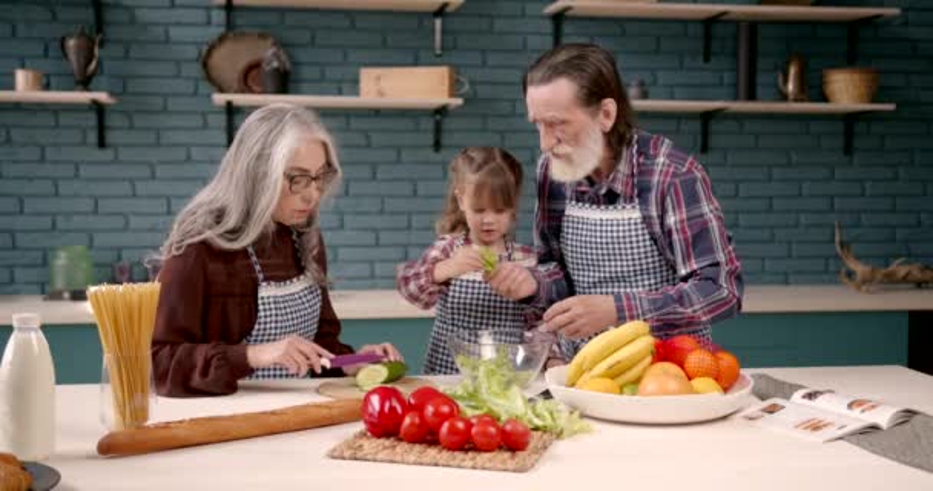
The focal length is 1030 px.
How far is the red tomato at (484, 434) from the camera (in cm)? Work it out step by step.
Endpoints: (470, 436), (501, 436)
Physical size: about 5.0 cm
Size in pixels = 501 - 470 = 31 px
Depth = focal length * physical size / size in pixels = 1030 * 5.0 / 31 = 166.1 cm
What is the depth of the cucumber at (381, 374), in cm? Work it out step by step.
Endpoints: (355, 381), (406, 366)
Physical size: about 11.6 cm
Size in pixels = sqrt((406 - 355)^2 + (381 - 366)^2) = 53 px
Depth = focal length * physical size / size in pixels = 1030 * 11.6 / 53 = 225.4 cm
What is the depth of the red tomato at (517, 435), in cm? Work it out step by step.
Endpoints: (515, 419), (515, 451)
Physical size: about 5.3 cm
Size in pixels = 451 - 419 = 32 px
Depth = focal length * physical size / size in pixels = 1030 * 5.3 / 32 = 170.6 cm
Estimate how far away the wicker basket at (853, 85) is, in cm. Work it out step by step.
Endpoints: (822, 86), (878, 85)
Physical size: about 25.6 cm
Size in pixels = sqrt((878 - 822)^2 + (86 - 85)^2) = 56 px
Depth = focal length * physical size / size in pixels = 1030 * 25.6 / 56 = 470.9 cm
